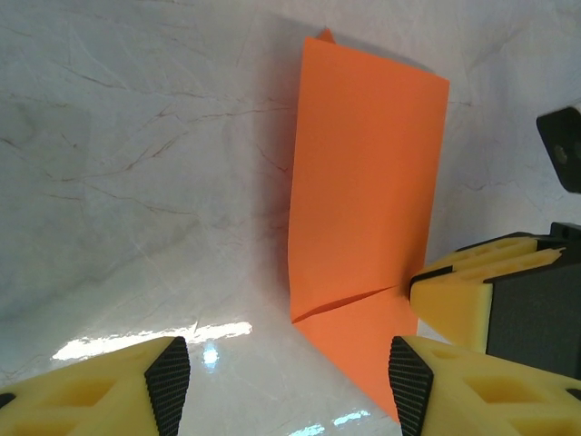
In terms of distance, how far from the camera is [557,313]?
5.29 inches

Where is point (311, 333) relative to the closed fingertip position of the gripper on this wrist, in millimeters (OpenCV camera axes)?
(11, 16, 67)

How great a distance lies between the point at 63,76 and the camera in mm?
93

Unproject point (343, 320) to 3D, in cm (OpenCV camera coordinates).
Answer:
(2.7, 4.7, 16.6)

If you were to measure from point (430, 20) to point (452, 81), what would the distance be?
35 mm

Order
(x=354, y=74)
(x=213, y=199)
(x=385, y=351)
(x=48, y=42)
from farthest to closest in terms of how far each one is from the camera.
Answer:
(x=385, y=351) → (x=354, y=74) → (x=213, y=199) → (x=48, y=42)

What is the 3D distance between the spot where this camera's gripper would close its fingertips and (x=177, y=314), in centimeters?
4.8

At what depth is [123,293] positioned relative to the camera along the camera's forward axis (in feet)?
0.365

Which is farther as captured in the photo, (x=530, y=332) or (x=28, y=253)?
(x=530, y=332)

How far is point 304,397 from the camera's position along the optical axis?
0.545 ft

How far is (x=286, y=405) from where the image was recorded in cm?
16.0

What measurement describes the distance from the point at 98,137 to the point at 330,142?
0.275ft

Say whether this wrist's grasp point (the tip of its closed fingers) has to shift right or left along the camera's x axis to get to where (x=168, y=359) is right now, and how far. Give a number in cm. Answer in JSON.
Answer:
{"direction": "left", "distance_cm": 2.7}

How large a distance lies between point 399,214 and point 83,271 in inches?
5.27

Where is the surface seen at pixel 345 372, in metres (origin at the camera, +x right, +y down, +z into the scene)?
(0.030, 0.077, 0.177)

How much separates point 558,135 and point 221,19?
0.159 metres

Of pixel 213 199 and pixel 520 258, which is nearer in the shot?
pixel 213 199

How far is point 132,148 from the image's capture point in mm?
106

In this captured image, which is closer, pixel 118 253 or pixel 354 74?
pixel 118 253

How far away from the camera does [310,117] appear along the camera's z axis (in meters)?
0.138

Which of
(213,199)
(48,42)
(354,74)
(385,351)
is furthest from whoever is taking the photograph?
(385,351)

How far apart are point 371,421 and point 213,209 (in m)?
0.160

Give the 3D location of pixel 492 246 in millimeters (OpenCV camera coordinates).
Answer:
(108, 14, 184)

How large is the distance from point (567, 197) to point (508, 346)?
0.807 feet

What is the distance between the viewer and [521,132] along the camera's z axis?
0.242 m

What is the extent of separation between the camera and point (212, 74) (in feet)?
0.378

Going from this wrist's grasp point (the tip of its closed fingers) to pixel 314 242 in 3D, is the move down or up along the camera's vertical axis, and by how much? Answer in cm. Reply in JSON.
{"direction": "up", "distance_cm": 2.6}
